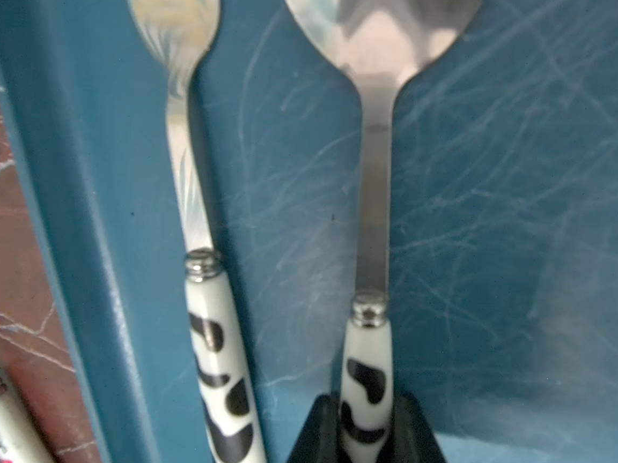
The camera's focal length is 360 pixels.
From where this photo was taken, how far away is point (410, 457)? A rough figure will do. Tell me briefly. Point (410, 457) has a depth from the camera of 7 cm.
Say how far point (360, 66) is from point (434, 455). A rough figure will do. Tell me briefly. The distance from point (360, 66) to point (434, 455) is 7 cm.
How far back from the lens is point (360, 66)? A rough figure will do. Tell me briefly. Along the camera's viewing axis, point (360, 66) is 7 cm out.
